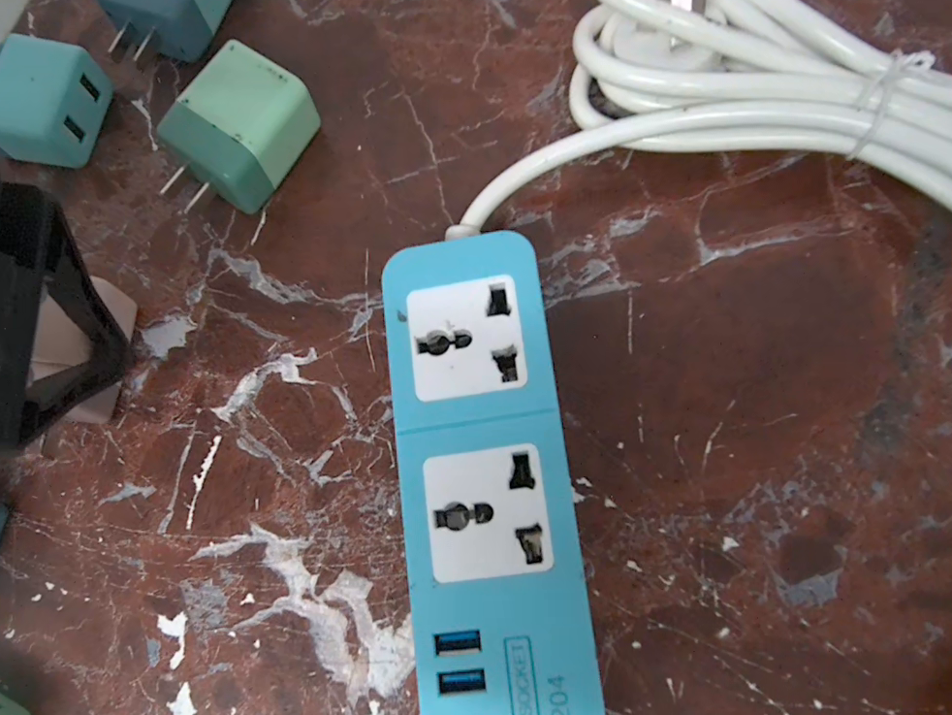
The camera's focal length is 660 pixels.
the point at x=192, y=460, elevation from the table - 0.0 cm.
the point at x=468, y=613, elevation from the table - 3.1 cm.
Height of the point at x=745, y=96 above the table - 2.8 cm.
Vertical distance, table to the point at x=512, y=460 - 3.1 cm.
